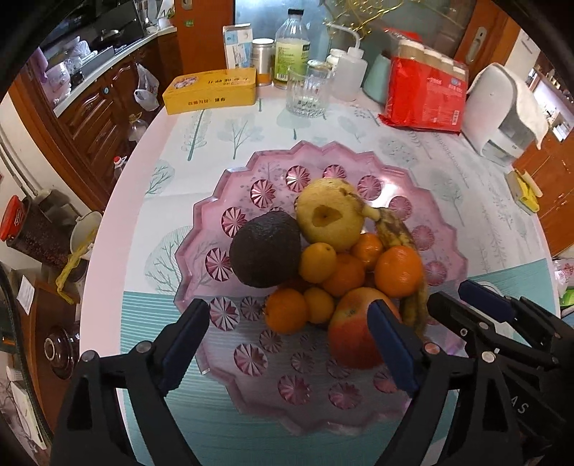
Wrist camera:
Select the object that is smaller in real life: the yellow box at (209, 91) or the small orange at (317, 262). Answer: The small orange
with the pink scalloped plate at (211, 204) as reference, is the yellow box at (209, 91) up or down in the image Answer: Up
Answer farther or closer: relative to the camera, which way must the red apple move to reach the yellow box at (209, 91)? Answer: Farther
